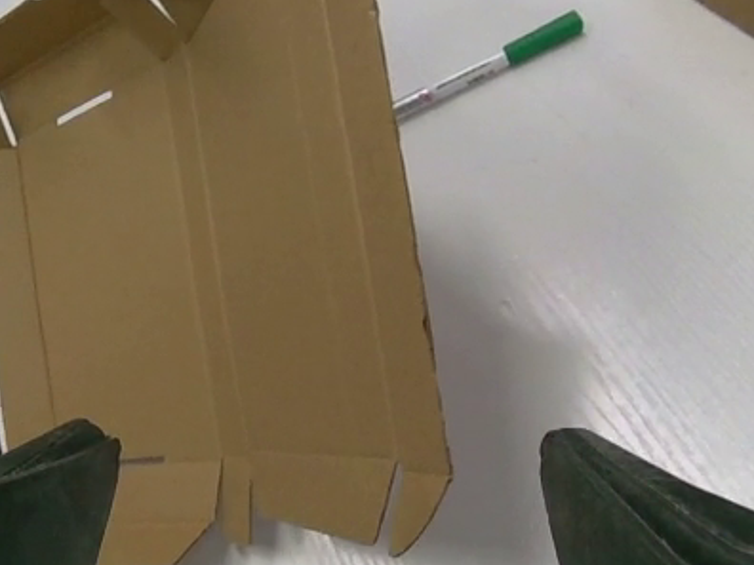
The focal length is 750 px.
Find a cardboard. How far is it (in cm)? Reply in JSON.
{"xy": [200, 259], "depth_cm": 35.5}
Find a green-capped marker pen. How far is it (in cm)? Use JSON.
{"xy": [564, 29], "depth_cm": 39.3}
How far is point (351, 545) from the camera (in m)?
0.342
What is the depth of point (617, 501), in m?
0.111
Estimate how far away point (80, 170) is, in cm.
40.6
